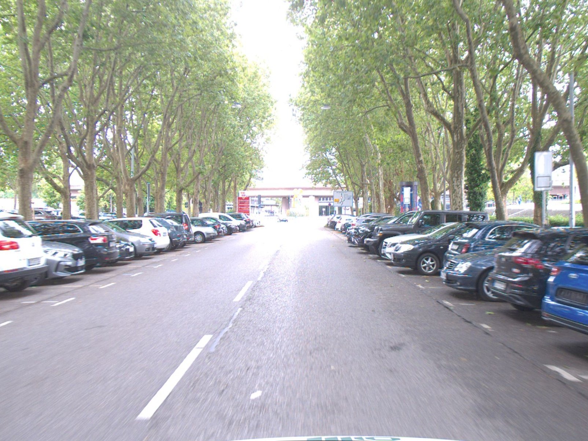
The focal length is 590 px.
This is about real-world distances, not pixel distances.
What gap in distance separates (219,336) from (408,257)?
941 centimetres

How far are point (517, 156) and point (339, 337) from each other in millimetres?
48973

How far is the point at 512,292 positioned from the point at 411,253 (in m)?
7.27

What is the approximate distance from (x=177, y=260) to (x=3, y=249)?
32.9 ft

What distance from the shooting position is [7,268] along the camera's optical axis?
38.3 feet

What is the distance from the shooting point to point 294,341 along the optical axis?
7481 mm

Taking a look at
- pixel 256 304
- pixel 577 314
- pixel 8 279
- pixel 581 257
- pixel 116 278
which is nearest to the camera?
pixel 577 314

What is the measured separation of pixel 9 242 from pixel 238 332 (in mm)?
6219

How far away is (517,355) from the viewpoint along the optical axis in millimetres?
6753

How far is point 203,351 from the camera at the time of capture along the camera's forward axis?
692cm

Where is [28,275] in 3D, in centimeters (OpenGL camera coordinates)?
(-528, -103, -1210)

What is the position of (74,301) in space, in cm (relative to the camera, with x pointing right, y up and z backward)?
(-417, -146, -1151)

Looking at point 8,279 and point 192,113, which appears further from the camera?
point 192,113

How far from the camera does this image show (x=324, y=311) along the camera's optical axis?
9.93 meters

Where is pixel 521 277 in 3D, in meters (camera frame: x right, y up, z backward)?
(3.51, -0.83, -9.00)

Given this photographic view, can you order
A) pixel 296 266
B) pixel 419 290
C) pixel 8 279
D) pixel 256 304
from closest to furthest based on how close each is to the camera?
pixel 256 304, pixel 8 279, pixel 419 290, pixel 296 266

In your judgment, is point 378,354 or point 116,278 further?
point 116,278

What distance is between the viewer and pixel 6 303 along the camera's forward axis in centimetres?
1148

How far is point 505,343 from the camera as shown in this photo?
7400mm

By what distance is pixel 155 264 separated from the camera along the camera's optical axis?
66.2 ft

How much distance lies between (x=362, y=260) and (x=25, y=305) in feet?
40.9

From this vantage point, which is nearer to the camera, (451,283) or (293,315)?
(293,315)

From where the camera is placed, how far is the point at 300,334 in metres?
7.86
